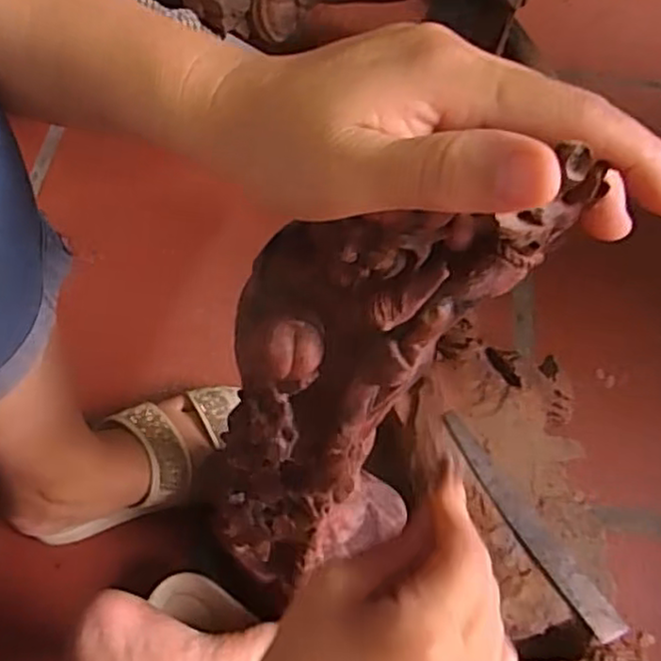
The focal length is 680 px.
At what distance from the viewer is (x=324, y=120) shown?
0.193m

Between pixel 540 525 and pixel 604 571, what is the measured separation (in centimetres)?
4.7

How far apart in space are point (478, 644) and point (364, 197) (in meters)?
0.172

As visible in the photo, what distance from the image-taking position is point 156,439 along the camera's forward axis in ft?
1.688

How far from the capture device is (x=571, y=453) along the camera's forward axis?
0.537 meters

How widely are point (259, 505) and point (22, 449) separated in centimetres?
14.4

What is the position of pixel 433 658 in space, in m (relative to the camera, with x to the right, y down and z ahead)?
(0.033, 0.112, 0.246)

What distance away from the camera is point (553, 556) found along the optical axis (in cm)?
49.2

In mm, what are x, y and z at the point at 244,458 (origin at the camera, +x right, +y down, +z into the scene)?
(-47, 65, 351)

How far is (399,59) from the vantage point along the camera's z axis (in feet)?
0.659

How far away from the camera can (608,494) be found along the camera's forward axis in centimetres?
62.0

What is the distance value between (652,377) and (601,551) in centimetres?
22.6

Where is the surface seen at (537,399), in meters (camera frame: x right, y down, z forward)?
(0.153, 0.052, 0.555)

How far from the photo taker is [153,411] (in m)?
0.530

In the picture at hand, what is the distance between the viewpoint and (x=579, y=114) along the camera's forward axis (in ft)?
0.649

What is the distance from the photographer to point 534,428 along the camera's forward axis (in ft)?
1.766
